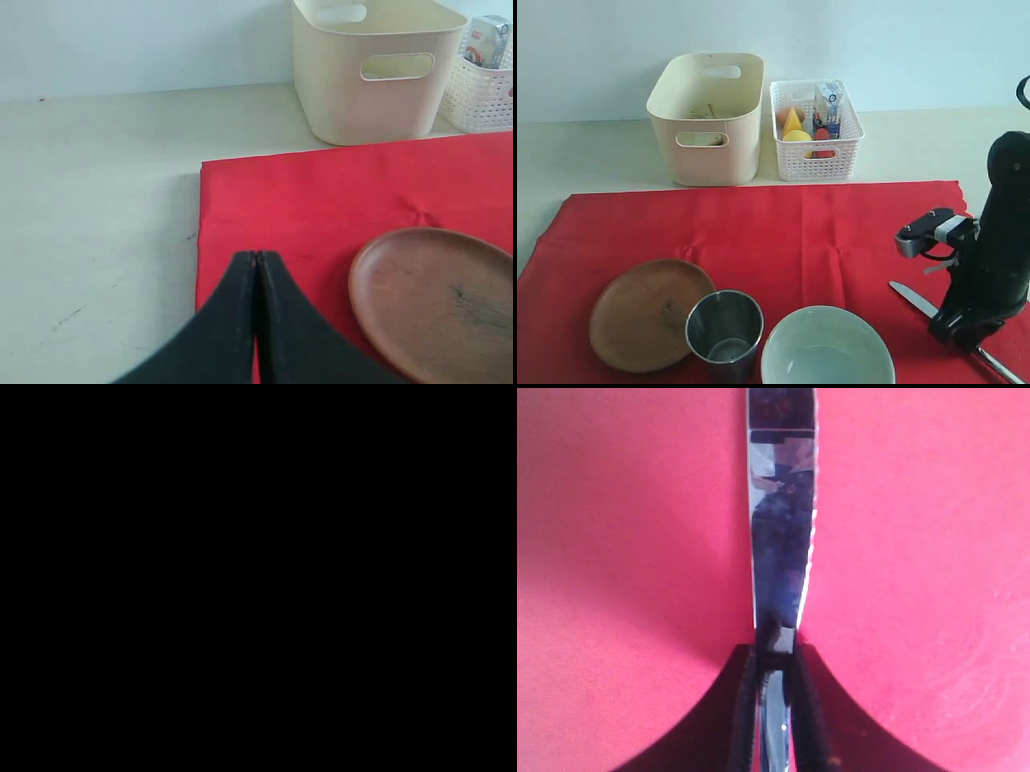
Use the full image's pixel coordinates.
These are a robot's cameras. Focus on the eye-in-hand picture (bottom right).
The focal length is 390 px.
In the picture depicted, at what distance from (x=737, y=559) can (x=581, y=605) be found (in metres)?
0.05

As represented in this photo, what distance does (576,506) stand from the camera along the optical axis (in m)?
0.11

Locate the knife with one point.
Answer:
(782, 532)

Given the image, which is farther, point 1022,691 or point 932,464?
point 1022,691

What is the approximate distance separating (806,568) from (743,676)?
3.2cm

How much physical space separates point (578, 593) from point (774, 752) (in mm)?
74

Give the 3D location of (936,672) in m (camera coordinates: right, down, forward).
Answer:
(0.051, 0.033, 0.123)

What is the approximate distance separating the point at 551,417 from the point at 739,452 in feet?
0.16

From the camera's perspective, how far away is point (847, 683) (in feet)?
0.42

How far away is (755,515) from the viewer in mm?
99

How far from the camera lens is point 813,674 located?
96 mm

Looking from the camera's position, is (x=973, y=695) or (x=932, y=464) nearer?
(x=932, y=464)

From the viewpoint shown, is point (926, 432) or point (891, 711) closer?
point (926, 432)

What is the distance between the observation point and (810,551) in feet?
0.34

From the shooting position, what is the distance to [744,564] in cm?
11.2

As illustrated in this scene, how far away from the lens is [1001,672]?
0.400 ft

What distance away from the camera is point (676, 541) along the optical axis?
0.365ft

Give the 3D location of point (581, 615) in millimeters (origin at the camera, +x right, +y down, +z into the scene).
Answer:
(-60, 16, 125)
